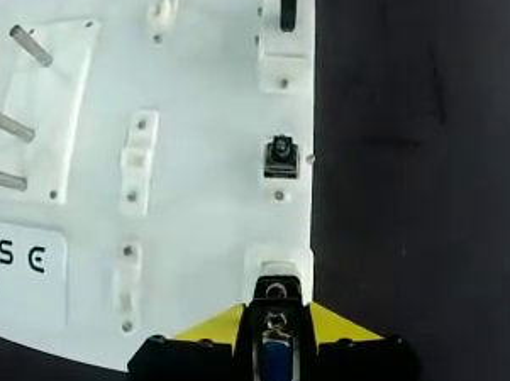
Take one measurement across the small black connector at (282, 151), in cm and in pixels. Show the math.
True size ≈ 2.0 cm
Edges: (282, 134), (282, 176)
Size in pixels = 176 - 134 = 42 px
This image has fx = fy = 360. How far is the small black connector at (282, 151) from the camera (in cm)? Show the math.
Distance = focal length × true size / size in pixels = 360 × 2.0 / 42 = 17.1 cm
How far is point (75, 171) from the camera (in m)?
0.180
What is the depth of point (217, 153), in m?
0.188
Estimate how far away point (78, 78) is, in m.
0.184
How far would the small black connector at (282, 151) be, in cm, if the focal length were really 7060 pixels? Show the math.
Distance = focal length × true size / size in pixels = 7060 × 2.0 / 42 = 336.2 cm
